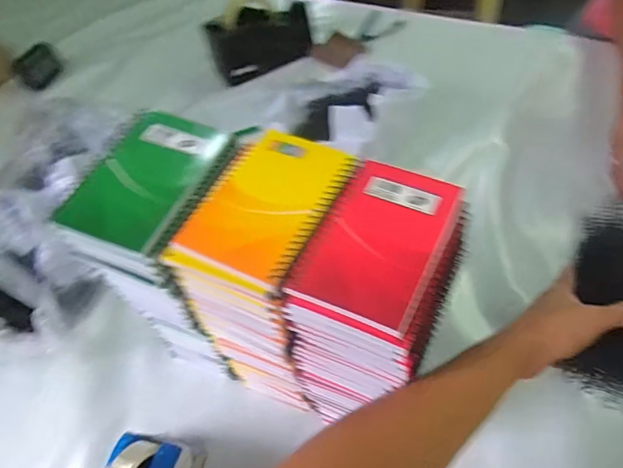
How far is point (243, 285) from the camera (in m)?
0.36
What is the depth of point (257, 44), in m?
0.82
